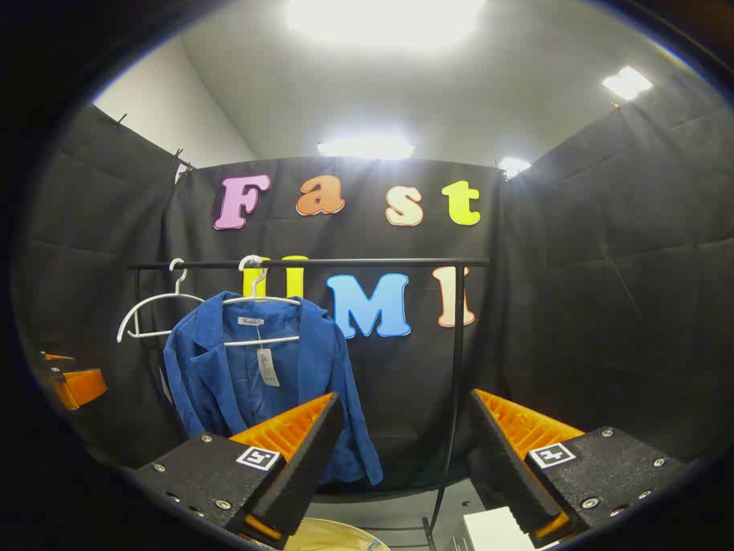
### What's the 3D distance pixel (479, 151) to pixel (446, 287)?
roughly 223.5cm

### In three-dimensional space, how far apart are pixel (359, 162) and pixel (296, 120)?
Around 161.5cm, point to point.

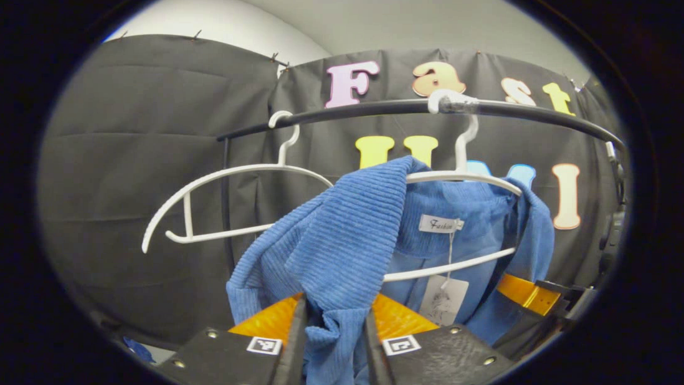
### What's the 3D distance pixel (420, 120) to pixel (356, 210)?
roughly 78.3cm

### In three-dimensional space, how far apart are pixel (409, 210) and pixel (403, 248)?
Around 4.2cm, point to point.

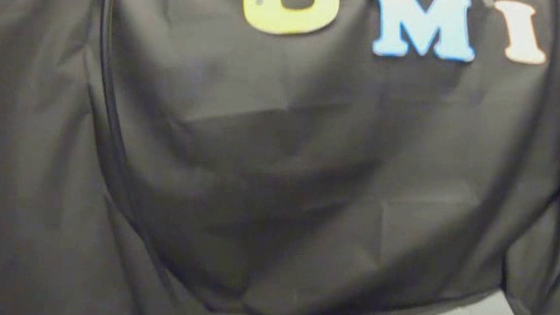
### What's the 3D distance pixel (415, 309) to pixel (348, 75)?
roughly 102.5cm

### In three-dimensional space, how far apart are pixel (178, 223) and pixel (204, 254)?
Around 15.6cm, point to point.

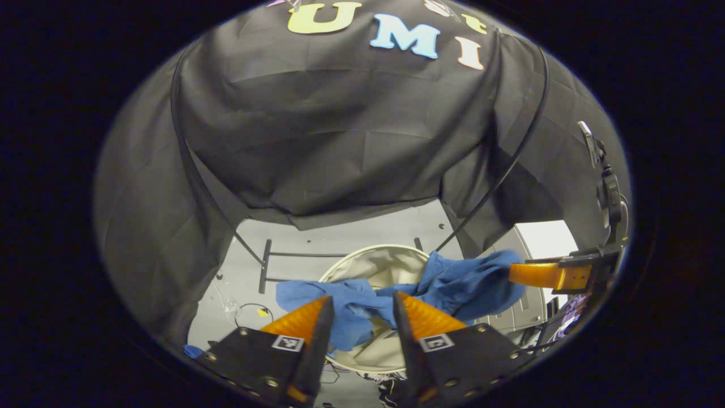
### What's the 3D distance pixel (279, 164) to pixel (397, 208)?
roughly 76.0cm

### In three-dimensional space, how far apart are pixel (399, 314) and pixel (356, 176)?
Around 82.7cm, point to point.

